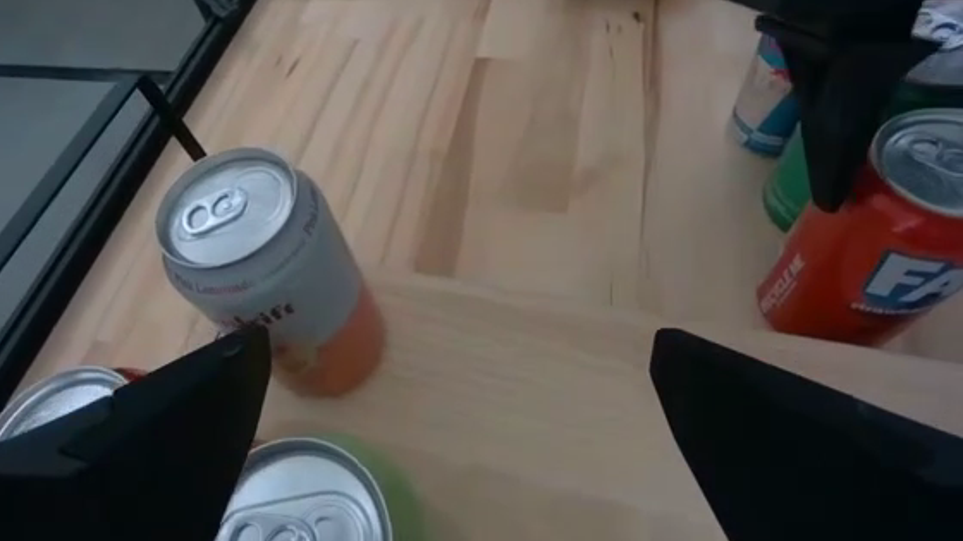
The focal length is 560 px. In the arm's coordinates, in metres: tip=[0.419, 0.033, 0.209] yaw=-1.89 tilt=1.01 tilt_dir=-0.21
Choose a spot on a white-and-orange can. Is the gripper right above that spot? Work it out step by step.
White-and-orange can: pixel (267, 272)
Where the gripper would land: (506, 531)
Error right in the picture ≈ -0.070 m
Error up in the picture ≈ 0.062 m
Picture right, in the arm's axes = (cos(yaw), sin(yaw)) = (cos(-1.89), sin(-1.89)) = (-0.314, -0.949)
Picture up, in the arm's axes = (-sin(yaw), cos(yaw)) = (0.949, -0.314)
Move = error right * picture right + error up * picture up = -0.070 * (-0.314, -0.949) + 0.062 * (0.949, -0.314) = (0.081, 0.047) m
Target = tip + move = (0.419, 0.033) + (0.081, 0.047) = (0.500, 0.080) m
Distance to move = sqrt(0.081^2 + 0.047^2) = 0.094 m
Lined up (within 0.02 m)? 0.094 >= 0.02, so no
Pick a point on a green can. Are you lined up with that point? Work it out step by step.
Green can: pixel (306, 504)
Where the gripper would land: (506, 531)
Error right in the picture ≈ -0.044 m
Error up in the picture ≈ -0.017 m (measured parallel to the ground, though from here the point appears above the landing spot)
Picture right, in the arm's axes = (cos(yaw), sin(yaw)) = (cos(-1.89), sin(-1.89)) = (-0.314, -0.949)
Picture up, in the arm's axes = (-sin(yaw), cos(yaw)) = (0.949, -0.314)
Move = error right * picture right + error up * picture up = -0.044 * (-0.314, -0.949) + (-0.017) * (0.949, -0.314) = (-0.002, 0.047) m
Target = tip + move = (0.419, 0.033) + (-0.002, 0.047) = (0.417, 0.080) m
Distance to move = sqrt((-0.002)^2 + 0.047^2) = 0.047 m
Lined up (within 0.02 m)? 0.047 >= 0.02, so no
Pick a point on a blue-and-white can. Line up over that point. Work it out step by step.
Blue-and-white can: pixel (766, 91)
Where the gripper would land: (506, 531)
Error right in the picture ≈ 0.179 m
Error up in the picture ≈ 0.230 m
Picture right, in the arm's axes = (cos(yaw), sin(yaw)) = (cos(-1.89), sin(-1.89)) = (-0.314, -0.949)
Picture up, in the arm's axes = (-sin(yaw), cos(yaw)) = (0.949, -0.314)
Move = error right * picture right + error up * picture up = 0.179 * (-0.314, -0.949) + 0.230 * (0.949, -0.314) = (0.162, -0.242) m
Target = tip + move = (0.419, 0.033) + (0.162, -0.242) = (0.581, -0.209) m
Distance to move = sqrt(0.162^2 + (-0.242)^2) = 0.291 m
Lined up to begin with (within 0.02 m)? 0.291 >= 0.02, so no
